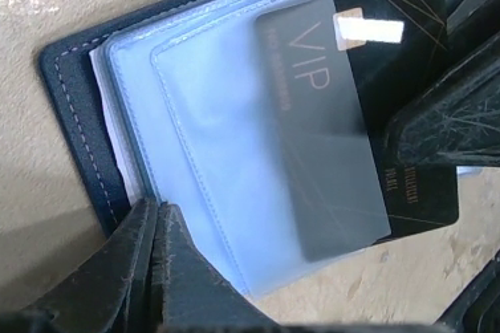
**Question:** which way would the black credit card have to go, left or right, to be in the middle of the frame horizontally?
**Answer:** left

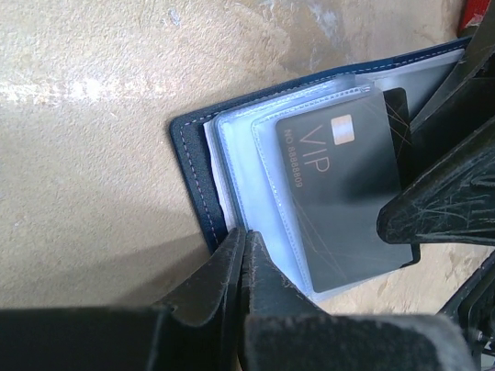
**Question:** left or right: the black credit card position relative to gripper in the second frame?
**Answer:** right

